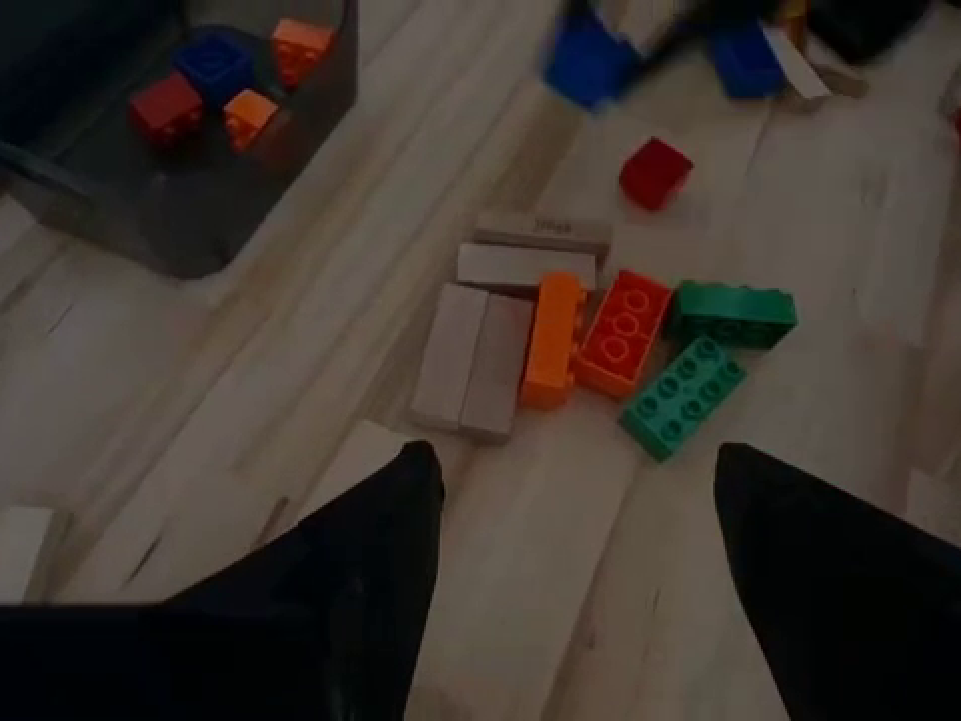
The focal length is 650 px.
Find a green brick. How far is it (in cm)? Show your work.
Pixel: (663, 413)
Opposite edges: (637, 441), (723, 354)
Apparent span = √((723 - 637)² + (441 - 354)²) = 122 px
Physical span ≈ 6.5 cm
Distance from the camera = focal length × physical span / apparent span = 650 × 6.5 / 122 = 34.6 cm
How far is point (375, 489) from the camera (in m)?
0.086
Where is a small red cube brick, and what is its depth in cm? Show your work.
Pixel: (653, 173)
Opposite edges: (632, 201), (672, 149)
Apparent span = √((672 - 632)² + (201 - 149)²) = 66 px
Physical span ≈ 3.9 cm
Distance from the camera = focal length × physical span / apparent span = 650 × 3.9 / 66 = 38.4 cm
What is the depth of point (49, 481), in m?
0.291
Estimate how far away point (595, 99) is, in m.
0.284
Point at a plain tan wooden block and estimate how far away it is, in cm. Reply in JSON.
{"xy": [463, 301], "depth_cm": 34.1}
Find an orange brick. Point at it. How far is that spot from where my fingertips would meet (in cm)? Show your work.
Where the fingertips would meet: at (587, 479), depth ≈ 11.0 cm
Orange brick: at (559, 301), depth ≈ 32.8 cm
Forward = object depth - fingertip depth = 32.8 - 11.0 = 21.8 cm
Right of the fingertips ≈ 0.6 cm
Down from the fingertips ≈ -5.2 cm
Total distance = √(forward² + right² + down²) = √(21.8² + 0.6² + (-5.2)²) = 22.4 cm
